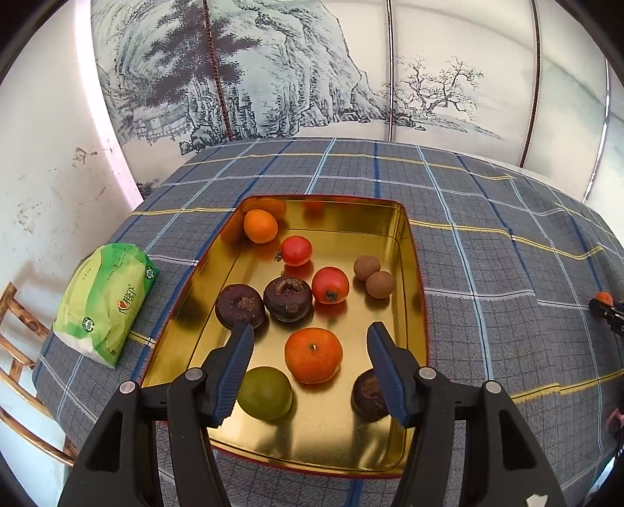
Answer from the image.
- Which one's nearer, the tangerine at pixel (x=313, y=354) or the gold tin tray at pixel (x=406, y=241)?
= tangerine
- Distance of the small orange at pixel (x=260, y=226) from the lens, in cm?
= 25.2
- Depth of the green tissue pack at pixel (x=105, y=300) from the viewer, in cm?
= 17.3
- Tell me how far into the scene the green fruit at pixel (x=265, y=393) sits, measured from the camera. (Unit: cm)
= 12.9
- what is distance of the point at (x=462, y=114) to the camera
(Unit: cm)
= 50.1
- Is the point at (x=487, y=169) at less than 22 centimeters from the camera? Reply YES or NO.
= NO
